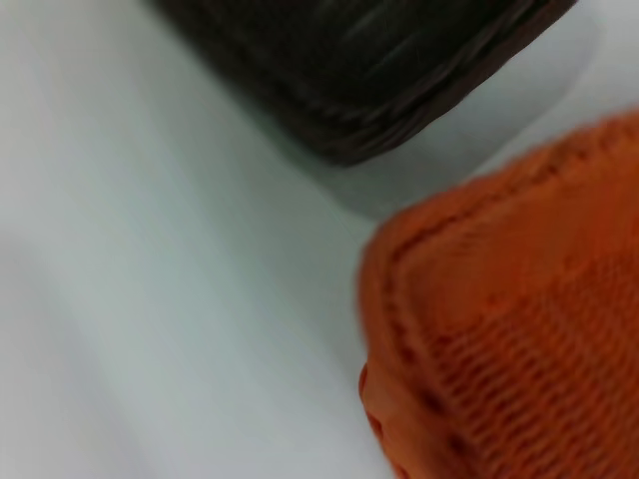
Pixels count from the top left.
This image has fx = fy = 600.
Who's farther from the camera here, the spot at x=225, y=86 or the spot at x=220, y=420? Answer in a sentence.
When the spot at x=225, y=86 and the spot at x=220, y=420 are compared by camera distance, the farther is the spot at x=225, y=86.
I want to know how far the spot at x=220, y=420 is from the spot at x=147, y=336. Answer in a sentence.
The real-world distance between the spot at x=220, y=420 and the spot at x=147, y=336 is approximately 53 millimetres.
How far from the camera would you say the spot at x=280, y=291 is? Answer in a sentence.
Looking through the camera, the spot at x=280, y=291 is about 304 millimetres away.
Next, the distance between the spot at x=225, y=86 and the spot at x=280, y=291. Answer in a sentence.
From the spot at x=225, y=86 to the spot at x=280, y=291 it is 117 millimetres.
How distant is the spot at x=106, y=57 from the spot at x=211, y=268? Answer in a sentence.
Measured point to point, the spot at x=211, y=268 and the spot at x=106, y=57 are 130 millimetres apart.
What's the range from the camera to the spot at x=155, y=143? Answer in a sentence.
From the viewpoint of this photo, the spot at x=155, y=143 is 316 millimetres away.
